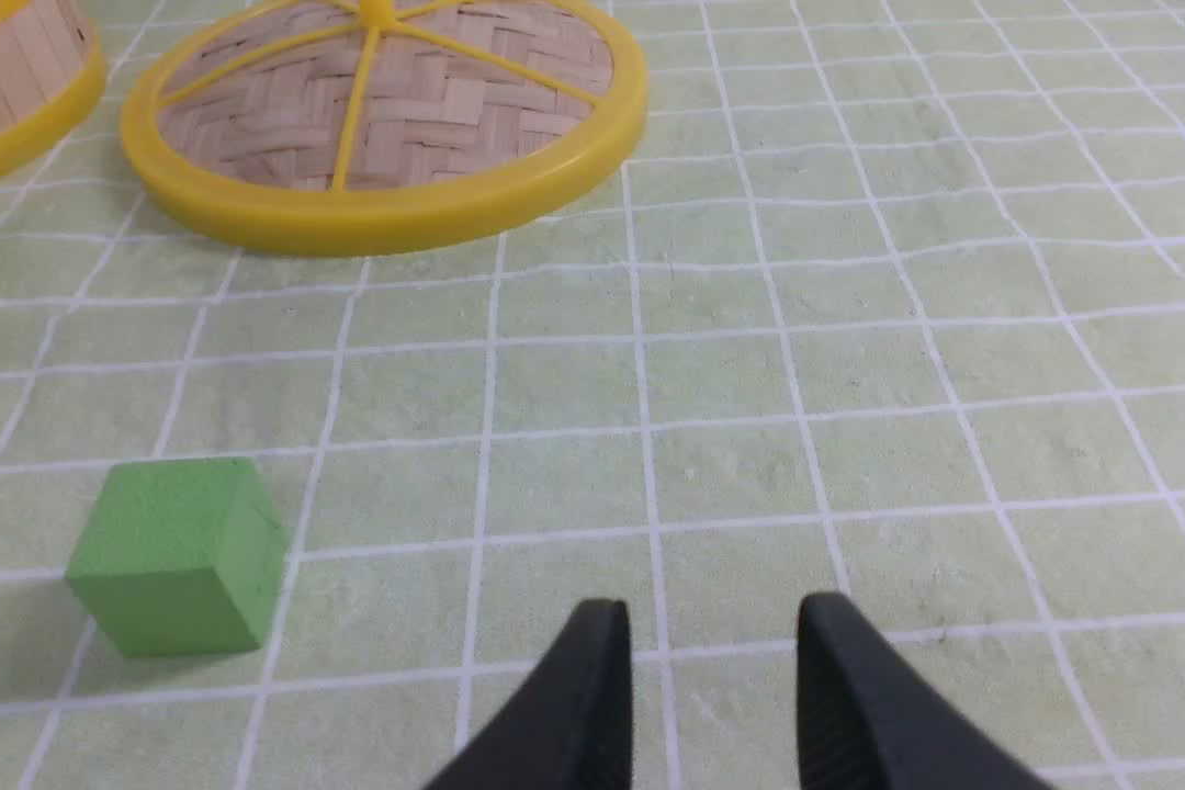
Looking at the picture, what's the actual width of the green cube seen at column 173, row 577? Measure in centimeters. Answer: 5.0 cm
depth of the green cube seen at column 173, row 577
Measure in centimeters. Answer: 22.7 cm
